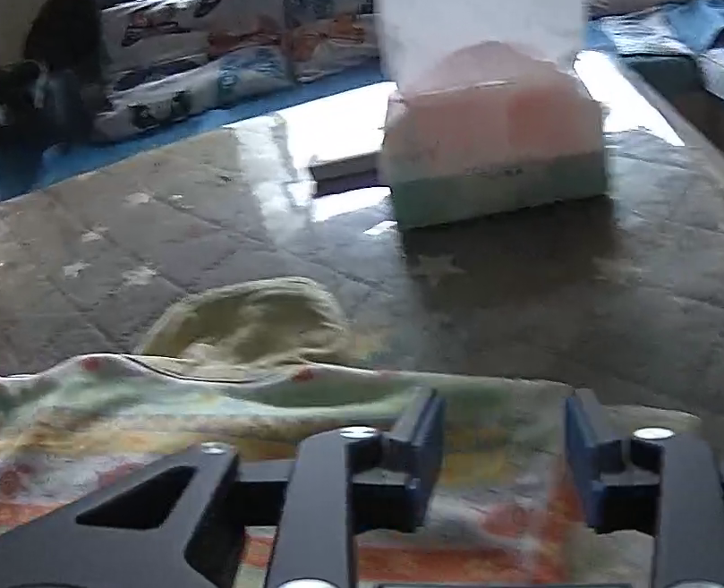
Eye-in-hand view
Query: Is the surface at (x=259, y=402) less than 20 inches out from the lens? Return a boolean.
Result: True
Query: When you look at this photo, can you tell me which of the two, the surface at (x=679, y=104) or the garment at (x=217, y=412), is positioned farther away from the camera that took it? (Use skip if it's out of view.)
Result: The surface at (x=679, y=104)
